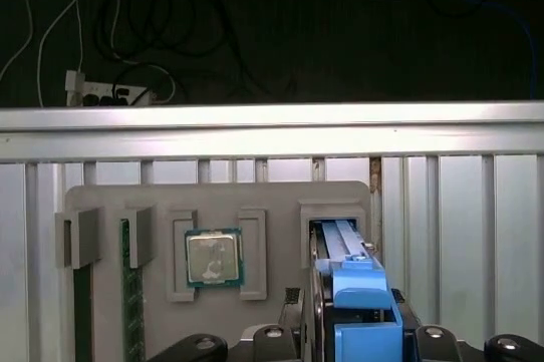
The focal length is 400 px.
To fit around the processor chip seen at column 215, row 262, the fingers should spread 35 mm.
